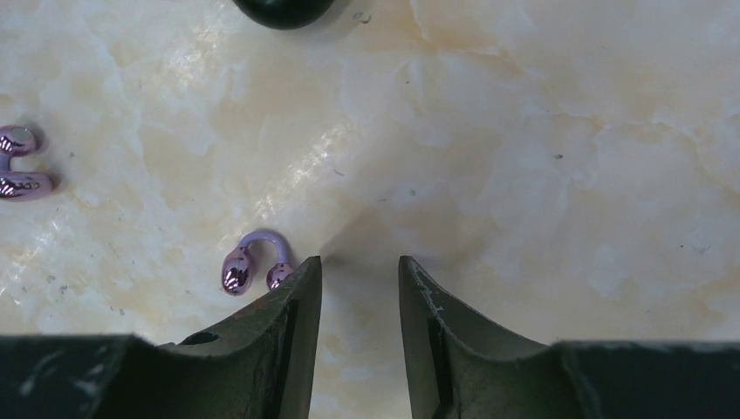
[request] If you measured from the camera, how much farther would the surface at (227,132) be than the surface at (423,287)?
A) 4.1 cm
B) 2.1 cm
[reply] A) 4.1 cm
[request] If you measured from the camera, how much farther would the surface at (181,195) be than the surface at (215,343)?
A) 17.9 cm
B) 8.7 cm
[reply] B) 8.7 cm
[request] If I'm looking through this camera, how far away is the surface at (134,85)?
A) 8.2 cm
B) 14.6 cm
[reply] B) 14.6 cm
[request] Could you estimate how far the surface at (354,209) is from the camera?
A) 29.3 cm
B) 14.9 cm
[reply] B) 14.9 cm
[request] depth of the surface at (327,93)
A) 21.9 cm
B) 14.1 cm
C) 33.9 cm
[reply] B) 14.1 cm
